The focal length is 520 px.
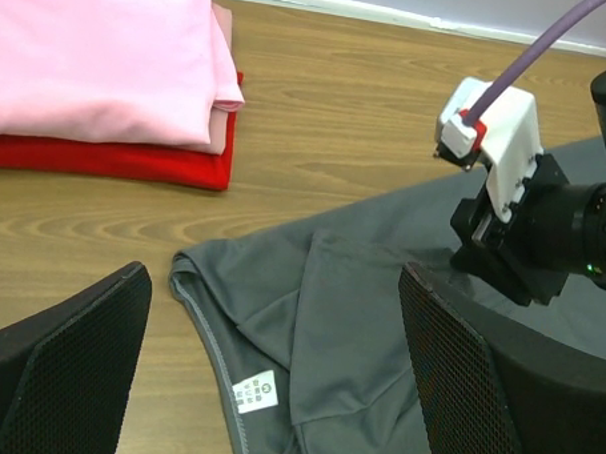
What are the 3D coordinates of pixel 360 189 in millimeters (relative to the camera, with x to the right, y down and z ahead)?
(55, -36, 505)

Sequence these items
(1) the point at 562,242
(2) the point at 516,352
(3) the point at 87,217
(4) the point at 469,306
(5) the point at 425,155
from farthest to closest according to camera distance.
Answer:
1. (5) the point at 425,155
2. (3) the point at 87,217
3. (1) the point at 562,242
4. (4) the point at 469,306
5. (2) the point at 516,352

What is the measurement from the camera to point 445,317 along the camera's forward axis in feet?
0.357

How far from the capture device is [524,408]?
73 mm

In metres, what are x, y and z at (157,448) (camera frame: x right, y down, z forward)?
(-0.097, 0.148, 0.351)

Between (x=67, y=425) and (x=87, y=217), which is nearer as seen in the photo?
(x=67, y=425)

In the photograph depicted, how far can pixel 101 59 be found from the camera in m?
0.415

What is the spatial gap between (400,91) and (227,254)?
299 mm

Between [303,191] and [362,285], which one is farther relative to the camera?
[303,191]

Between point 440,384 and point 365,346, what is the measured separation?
1.011ft

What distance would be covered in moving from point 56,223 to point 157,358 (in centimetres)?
13.8

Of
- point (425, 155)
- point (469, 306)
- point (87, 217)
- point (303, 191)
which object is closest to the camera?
point (469, 306)

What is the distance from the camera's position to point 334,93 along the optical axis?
1.837 ft

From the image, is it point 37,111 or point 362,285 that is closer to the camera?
point 37,111

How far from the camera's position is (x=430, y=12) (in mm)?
673

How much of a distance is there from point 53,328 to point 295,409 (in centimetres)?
29.8

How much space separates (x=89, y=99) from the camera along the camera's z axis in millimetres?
389

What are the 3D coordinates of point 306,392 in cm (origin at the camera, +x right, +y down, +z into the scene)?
(0.3, 11.9, 38.2)

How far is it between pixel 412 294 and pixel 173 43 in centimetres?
38.9

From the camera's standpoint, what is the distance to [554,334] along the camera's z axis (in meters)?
0.473

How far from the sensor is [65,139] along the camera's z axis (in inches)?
16.13

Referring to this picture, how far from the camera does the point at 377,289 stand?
44.5cm

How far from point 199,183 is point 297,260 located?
0.107m
